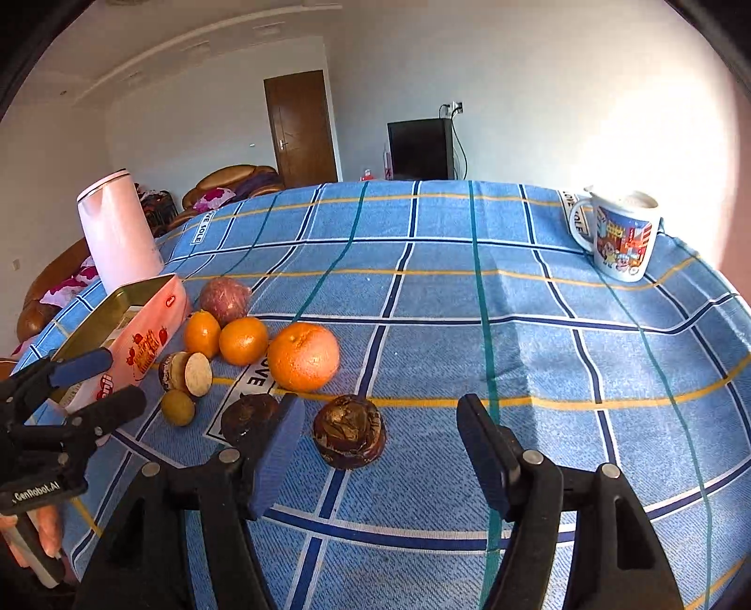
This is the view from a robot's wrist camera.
With fingers that open to 24 millimetres, is the larger orange at (303, 354) narrow enough for the gripper to close around it?
1: Yes 2: No
Answer:
2
Say whether the larger orange at (303, 354) appears up or down from the printed mug in the image.
1: up 2: down
Answer:
2
When the larger orange at (303, 354) is moved to the printed mug, does it go right or left in the photo?
1: right 2: left
Answer:
1
Which way along the image's horizontal axis does the dark brown round fruit at (348, 429) need to go to meet the printed mug? Pick left or right.
1: right 2: left
Answer:
1
Given the printed mug, is the small orange at (243, 339) left or right of it in the image?
1: left 2: right
Answer:
1
Would you say the printed mug is farther from the viewer than the dark brown round fruit at (348, 429), or closer to the viewer?
1: closer 2: farther
Answer:
2
In the image, going from the printed mug to the dark brown round fruit at (348, 429), is the direction up or down?
1: up 2: down
Answer:
2
